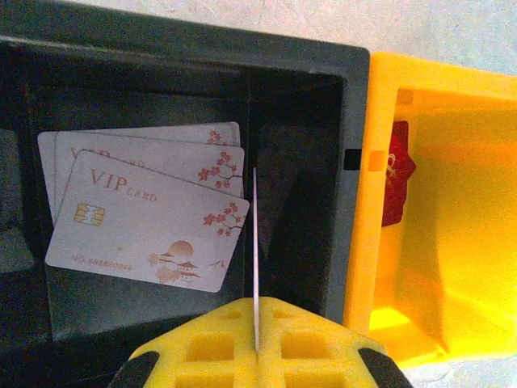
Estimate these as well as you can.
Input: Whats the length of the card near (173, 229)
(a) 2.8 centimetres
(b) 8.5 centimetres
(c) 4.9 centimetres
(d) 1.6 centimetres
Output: (b) 8.5 centimetres
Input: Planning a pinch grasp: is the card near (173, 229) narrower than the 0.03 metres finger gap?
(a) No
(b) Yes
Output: (a) No
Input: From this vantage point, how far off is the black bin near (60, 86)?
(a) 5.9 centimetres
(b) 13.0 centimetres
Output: (b) 13.0 centimetres
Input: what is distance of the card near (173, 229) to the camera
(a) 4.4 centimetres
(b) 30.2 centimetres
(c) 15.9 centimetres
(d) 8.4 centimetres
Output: (c) 15.9 centimetres
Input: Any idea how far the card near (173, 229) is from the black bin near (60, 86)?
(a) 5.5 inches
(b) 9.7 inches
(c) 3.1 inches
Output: (c) 3.1 inches
